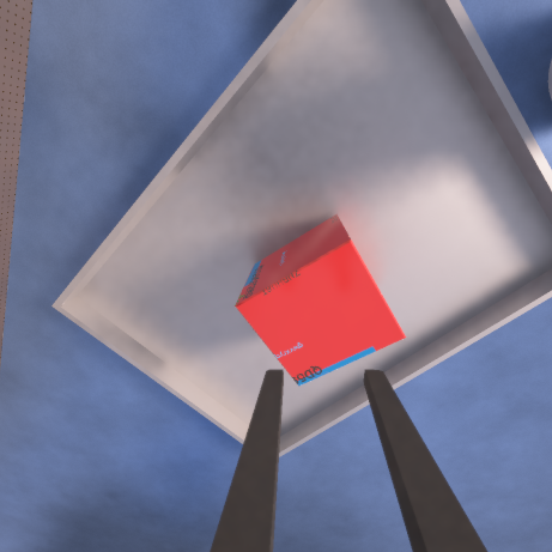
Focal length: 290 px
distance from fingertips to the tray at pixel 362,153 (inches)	5.2
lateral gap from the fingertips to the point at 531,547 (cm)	right by 26.7
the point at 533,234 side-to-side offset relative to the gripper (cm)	right by 14.2
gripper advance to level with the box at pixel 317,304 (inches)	1.6
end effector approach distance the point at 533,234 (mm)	100
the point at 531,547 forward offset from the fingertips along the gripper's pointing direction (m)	0.110
